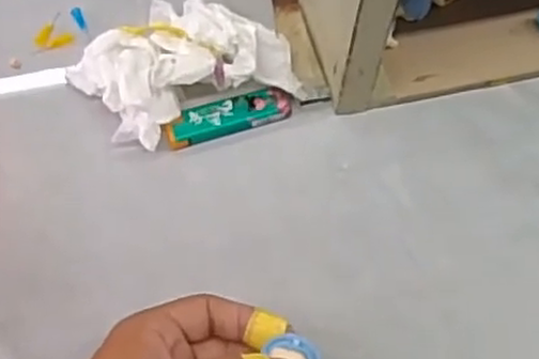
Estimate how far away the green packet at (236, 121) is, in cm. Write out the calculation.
Edge pixels: (163, 134), (291, 98)
Actual span ≈ 8.4 cm
Apparent span = sqrt((291 - 163)^2 + (134 - 98)^2) = 133 px
Focal length ≈ 780 px
Distance = focal length * actual span / apparent span = 780 * 8.4 / 133 = 49.3 cm
